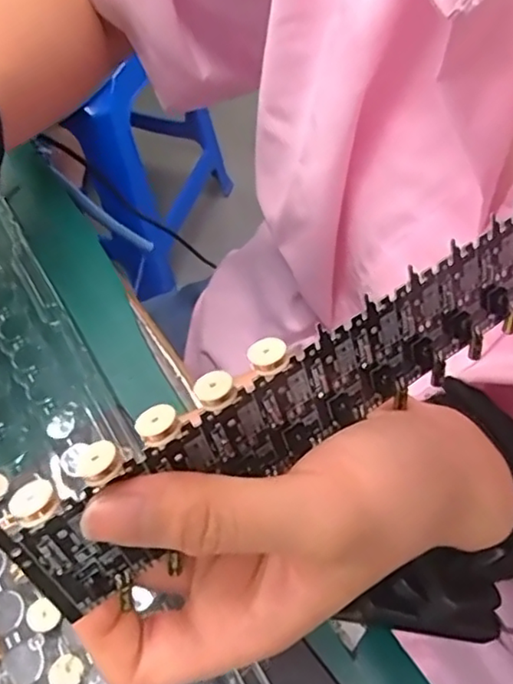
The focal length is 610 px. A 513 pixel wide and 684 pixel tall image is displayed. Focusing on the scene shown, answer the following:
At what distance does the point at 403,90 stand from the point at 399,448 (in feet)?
0.460

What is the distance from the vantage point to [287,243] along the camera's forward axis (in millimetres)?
316

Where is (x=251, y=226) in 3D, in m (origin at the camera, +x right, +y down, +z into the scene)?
(-0.010, -0.247, 1.303)

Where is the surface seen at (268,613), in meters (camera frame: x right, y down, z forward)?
(0.003, 0.071, 0.161)

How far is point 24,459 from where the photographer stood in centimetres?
23.3

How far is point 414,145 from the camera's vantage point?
0.235 m

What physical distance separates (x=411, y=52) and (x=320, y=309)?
0.153m

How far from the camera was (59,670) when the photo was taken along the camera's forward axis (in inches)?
7.82

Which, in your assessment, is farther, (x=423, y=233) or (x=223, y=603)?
(x=423, y=233)

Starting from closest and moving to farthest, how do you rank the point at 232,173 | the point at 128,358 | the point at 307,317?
the point at 128,358 → the point at 307,317 → the point at 232,173

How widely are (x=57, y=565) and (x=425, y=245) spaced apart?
0.178 meters

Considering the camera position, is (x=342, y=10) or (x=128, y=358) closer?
(x=342, y=10)

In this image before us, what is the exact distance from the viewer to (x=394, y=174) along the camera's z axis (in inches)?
9.60

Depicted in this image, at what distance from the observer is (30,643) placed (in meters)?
0.199

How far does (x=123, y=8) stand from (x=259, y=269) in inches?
8.00

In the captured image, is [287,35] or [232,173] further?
[232,173]

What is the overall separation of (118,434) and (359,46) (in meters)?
0.171

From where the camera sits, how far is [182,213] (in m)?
1.078

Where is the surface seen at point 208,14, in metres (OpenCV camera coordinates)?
(-0.023, -0.154, 0.284)

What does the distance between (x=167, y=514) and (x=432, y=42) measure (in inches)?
7.26

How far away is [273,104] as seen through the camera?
28.5 centimetres

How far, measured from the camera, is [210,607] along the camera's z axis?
167mm

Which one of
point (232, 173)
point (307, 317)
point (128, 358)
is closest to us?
point (128, 358)
